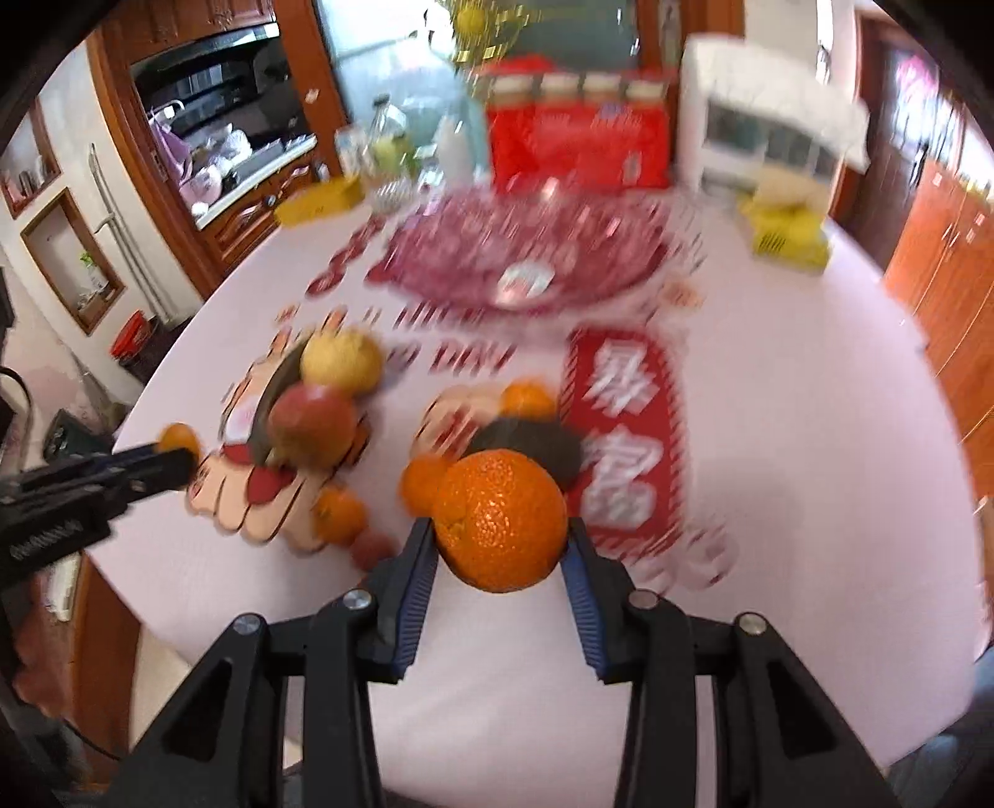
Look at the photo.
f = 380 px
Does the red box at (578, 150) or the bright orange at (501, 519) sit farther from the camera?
red box
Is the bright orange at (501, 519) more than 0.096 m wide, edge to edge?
nope
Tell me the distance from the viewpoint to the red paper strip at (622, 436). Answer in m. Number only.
0.270
